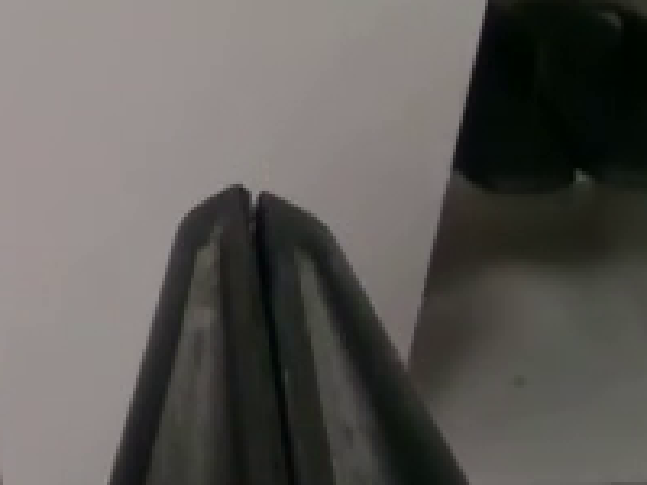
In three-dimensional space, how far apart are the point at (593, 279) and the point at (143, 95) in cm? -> 46.0 cm.
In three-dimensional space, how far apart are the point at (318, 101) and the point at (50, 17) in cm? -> 12.0 cm.
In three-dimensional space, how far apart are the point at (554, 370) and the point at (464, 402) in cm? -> 7.3 cm.
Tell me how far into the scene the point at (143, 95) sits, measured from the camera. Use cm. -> 44.1 cm.
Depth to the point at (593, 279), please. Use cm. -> 80.3 cm.
